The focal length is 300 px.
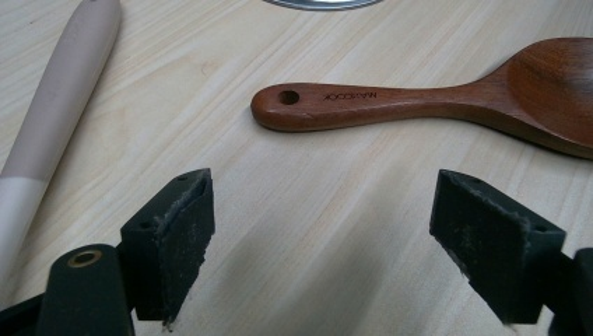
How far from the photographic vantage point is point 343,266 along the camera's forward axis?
4.81 inches

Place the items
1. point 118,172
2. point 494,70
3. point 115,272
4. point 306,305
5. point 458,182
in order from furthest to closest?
point 494,70 → point 118,172 → point 306,305 → point 458,182 → point 115,272

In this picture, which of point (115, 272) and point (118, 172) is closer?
point (115, 272)

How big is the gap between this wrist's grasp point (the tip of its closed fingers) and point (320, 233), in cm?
2.5

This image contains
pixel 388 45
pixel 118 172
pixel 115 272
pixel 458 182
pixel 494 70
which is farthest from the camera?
pixel 388 45

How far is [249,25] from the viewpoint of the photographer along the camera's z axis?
0.601ft

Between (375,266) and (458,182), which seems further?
(375,266)

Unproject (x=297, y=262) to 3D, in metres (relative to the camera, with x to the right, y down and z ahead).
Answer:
(0.000, 0.038, 0.122)

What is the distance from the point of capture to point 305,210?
132mm

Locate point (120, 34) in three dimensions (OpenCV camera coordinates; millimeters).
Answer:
(-102, -78, 175)

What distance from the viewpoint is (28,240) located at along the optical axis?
0.396ft

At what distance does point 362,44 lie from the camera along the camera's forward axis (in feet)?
0.590

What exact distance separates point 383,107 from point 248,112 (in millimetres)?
67

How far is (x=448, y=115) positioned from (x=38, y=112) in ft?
0.614

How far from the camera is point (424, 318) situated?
0.115m

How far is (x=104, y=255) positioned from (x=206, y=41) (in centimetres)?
14.5

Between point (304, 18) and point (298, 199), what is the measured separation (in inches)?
4.69

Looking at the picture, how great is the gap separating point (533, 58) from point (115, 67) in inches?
8.95

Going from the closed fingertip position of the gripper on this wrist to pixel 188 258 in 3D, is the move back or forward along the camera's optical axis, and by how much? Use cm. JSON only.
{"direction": "back", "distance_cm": 3.6}

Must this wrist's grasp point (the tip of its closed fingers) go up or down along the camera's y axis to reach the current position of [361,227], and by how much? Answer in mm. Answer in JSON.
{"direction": "down", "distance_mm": 18}

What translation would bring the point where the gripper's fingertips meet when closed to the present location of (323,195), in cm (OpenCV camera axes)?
(0.2, 0.5, 2.2)

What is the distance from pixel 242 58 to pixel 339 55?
55 mm

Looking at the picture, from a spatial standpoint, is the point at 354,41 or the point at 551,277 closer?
the point at 551,277

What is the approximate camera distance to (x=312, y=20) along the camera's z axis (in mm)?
188

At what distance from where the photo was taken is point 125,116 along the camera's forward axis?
150 millimetres

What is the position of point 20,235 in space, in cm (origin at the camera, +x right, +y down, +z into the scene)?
(-10.0, 2.5, 10.9)

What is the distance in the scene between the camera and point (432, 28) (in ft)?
0.618
